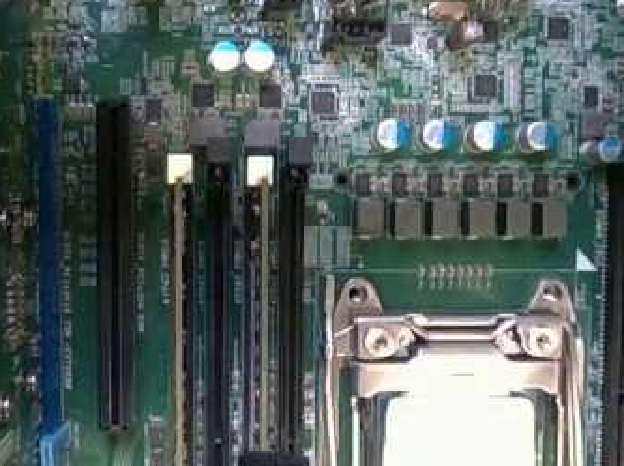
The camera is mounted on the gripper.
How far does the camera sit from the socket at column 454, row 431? 21.0 cm
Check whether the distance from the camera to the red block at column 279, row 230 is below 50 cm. There isn't a red block in this view.
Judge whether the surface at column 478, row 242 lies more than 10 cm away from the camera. Yes
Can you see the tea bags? No
